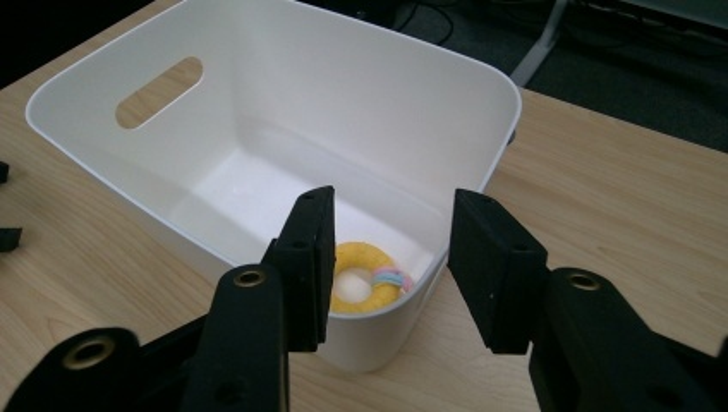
For my depth test, please say which of the spot at x=345, y=282 and the bin at x=481, y=110 is the farther object.
Answer: the spot at x=345, y=282
Would you say the spot at x=148, y=292 sits under 60cm away from the camera?
Answer: yes
Of the spot at x=713, y=205 and the spot at x=457, y=33, which lies nearer to the camera?
Answer: the spot at x=713, y=205
Estimate the camera's range to the spot at x=419, y=359. A rough figure will do.
Answer: 27cm
Need depth of the spot at x=366, y=160 from the camera. A rough figure will do.
Answer: 35cm
